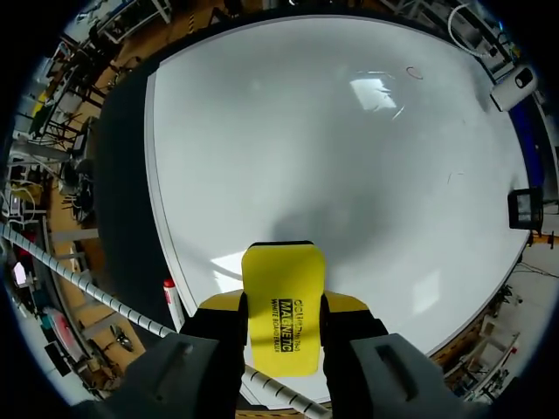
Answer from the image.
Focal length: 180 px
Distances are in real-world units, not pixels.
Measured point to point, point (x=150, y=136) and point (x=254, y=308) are nine inches apart.
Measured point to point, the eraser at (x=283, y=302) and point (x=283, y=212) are three inches apart.
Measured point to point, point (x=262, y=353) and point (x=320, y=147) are seven inches apart.
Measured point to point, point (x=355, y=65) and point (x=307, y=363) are twelve inches apart.
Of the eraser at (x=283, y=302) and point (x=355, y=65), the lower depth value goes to the eraser at (x=283, y=302).
